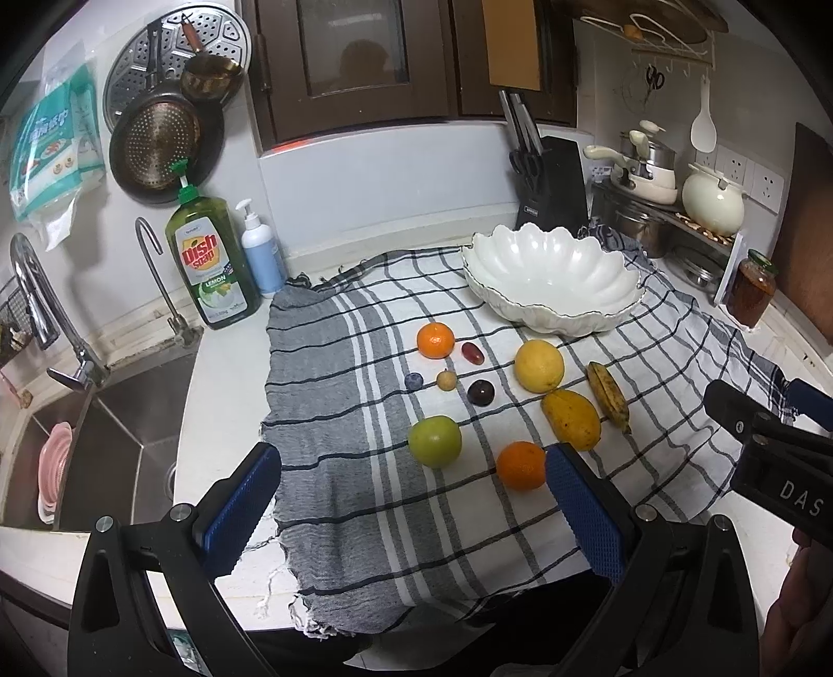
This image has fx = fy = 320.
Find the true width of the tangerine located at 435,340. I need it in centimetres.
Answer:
I'd estimate 4.6 centimetres.
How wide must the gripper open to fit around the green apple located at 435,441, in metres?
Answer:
That'd be about 0.048 metres.
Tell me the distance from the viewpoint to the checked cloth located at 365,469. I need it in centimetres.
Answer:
Maybe 28.8 centimetres.
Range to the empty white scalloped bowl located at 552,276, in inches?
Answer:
I'd say 20.1 inches.
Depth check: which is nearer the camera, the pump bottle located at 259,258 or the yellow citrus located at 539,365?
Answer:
The yellow citrus.
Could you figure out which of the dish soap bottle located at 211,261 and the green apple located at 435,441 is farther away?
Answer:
I'd go with the dish soap bottle.
